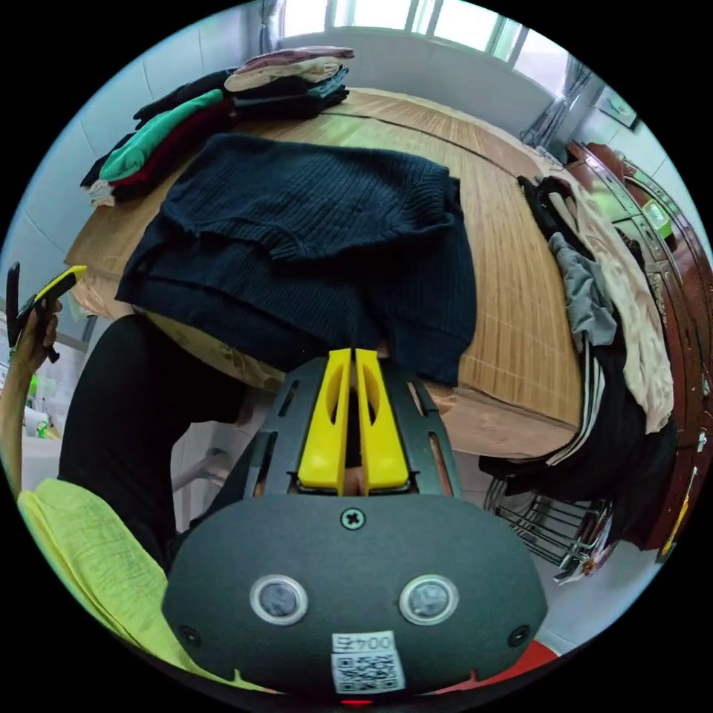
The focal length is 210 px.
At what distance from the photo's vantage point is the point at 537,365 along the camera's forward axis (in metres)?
0.205

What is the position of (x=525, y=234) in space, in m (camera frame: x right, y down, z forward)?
(0.314, -0.240, 0.269)

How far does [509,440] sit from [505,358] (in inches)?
4.75

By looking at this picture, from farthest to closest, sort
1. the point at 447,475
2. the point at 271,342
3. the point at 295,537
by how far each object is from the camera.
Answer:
the point at 271,342
the point at 447,475
the point at 295,537

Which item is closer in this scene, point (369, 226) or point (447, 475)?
point (447, 475)

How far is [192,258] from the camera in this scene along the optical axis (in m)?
0.189

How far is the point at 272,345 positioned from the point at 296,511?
162 millimetres

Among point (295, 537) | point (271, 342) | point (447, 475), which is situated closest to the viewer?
point (295, 537)

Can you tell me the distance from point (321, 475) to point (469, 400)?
0.182m

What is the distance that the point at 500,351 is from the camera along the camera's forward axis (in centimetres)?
20.3

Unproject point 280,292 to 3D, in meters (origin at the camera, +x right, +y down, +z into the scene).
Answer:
(-0.075, -0.067, 0.187)

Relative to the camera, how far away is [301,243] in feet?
0.650

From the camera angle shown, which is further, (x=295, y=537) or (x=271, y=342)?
(x=271, y=342)

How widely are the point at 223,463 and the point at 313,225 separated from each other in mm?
764

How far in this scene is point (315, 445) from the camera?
69 millimetres

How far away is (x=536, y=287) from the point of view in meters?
0.237

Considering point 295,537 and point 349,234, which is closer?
point 295,537

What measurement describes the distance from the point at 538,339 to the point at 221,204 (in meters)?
0.484

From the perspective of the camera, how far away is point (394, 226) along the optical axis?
20.4 cm

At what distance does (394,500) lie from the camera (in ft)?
0.160

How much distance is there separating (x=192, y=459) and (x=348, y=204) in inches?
38.80

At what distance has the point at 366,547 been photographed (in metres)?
0.039

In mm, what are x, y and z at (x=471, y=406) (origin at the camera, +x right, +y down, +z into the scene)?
(119, 46, 196)
